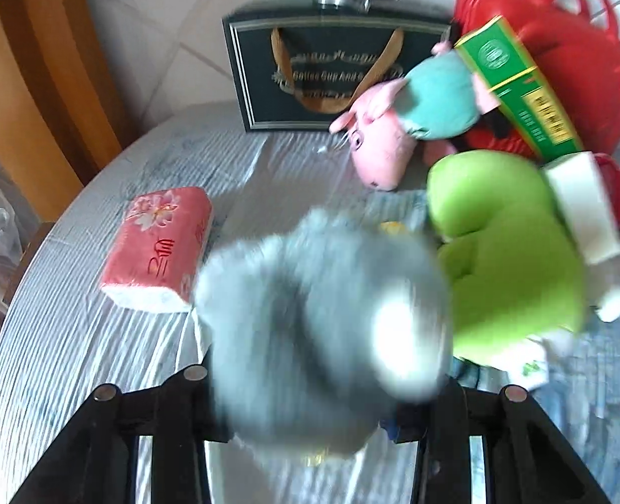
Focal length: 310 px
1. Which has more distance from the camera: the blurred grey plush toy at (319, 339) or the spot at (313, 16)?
spot at (313, 16)
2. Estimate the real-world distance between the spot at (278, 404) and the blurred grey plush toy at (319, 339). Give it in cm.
1.9
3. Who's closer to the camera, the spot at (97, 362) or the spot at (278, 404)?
spot at (278, 404)
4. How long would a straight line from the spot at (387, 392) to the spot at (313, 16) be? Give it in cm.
35.4
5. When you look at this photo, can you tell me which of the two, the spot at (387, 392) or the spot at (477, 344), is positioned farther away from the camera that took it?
spot at (477, 344)
